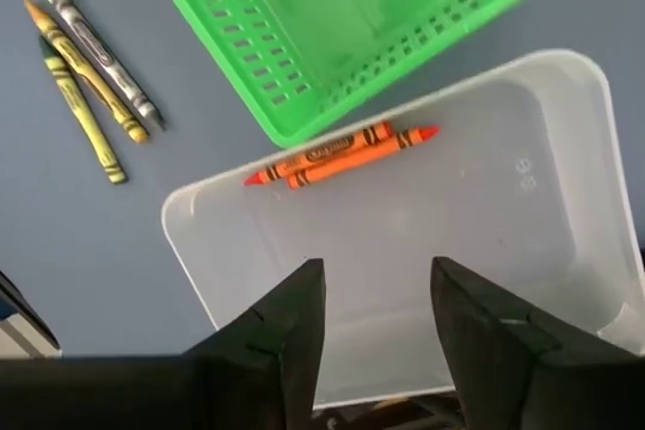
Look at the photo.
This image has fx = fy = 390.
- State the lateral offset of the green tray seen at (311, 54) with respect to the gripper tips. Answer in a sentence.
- The horizontal offset in the image from the tool tip to the green tray is 0.027 m to the left.
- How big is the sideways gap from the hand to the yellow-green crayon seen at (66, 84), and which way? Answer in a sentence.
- For the fingers to line up with the yellow-green crayon seen at (66, 84), the hand should shift 0.172 m to the left.
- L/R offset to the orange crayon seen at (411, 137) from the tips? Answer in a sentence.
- Relative to the jaws, the side-to-side position of the orange crayon seen at (411, 137) is 0.024 m to the right.
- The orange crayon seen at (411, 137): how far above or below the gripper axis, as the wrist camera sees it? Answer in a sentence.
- In the gripper's own frame, the orange crayon seen at (411, 137)'s up/down displacement from the approach line is 0.023 m up.
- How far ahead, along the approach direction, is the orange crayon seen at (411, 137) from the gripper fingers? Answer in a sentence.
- Only counting the approach direction, the orange crayon seen at (411, 137) is forward of the fingertip plane by 0.102 m.
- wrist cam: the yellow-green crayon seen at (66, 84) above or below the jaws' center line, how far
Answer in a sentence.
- In the gripper frame, the vertical correction needed to align with the yellow-green crayon seen at (66, 84) is 0.048 m up.
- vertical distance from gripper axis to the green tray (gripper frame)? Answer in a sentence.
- The vertical component of the green tray's offset from the gripper axis, in the wrist image, is 0.063 m up.
